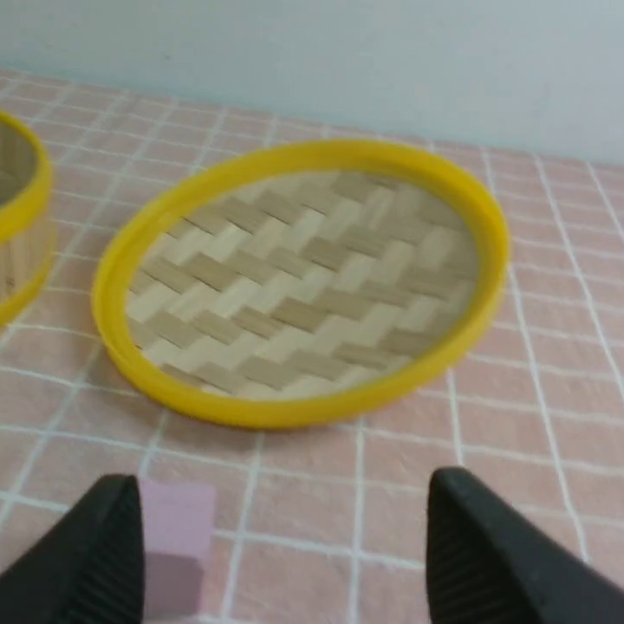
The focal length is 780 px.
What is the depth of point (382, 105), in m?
0.722
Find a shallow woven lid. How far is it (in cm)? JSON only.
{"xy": [302, 287], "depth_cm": 44.6}
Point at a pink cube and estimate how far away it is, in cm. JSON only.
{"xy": [178, 503], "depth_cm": 29.2}
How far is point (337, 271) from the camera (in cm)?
44.6
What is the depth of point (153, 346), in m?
0.416
